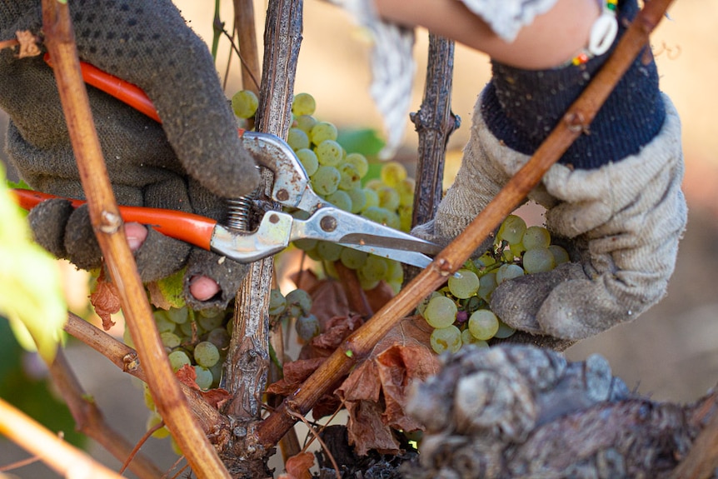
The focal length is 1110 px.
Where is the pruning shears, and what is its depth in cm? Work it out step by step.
Position in the image: (273, 220)
Opposite edges: (13, 190), (430, 260)
Apparent span = sqrt((430 - 13)^2 + (260 - 190)^2) = 423 px
True span: about 19.4 cm
Depth = focal length * true span / apparent span = 1110 * 19.4 / 423 = 50.9 cm
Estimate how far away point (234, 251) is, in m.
0.492
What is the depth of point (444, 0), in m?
0.422
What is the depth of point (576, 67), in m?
0.441
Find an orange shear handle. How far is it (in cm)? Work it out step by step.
Position in the image: (142, 216)
Opposite edges: (11, 191), (212, 232)
Apparent span = sqrt((212 - 11)^2 + (232 - 191)^2) = 205 px
True span: about 9.2 cm
Depth = focal length * true span / apparent span = 1110 * 9.2 / 205 = 49.8 cm
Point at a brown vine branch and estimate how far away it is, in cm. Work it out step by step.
Position in the image: (136, 371)
Opposite edges: (67, 317), (227, 429)
Apparent span = sqrt((227 - 67)^2 + (429 - 317)^2) = 195 px
True span: about 9.0 cm
Depth = focal length * true span / apparent span = 1110 * 9.0 / 195 = 51.2 cm
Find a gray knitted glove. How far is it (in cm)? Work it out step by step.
Position in the image: (595, 227)
Opposite edges: (422, 227), (677, 239)
Apparent span = sqrt((677 - 422)^2 + (239 - 227)^2) = 255 px
True span: about 11.0 cm
Depth = focal length * true span / apparent span = 1110 * 11.0 / 255 = 47.9 cm
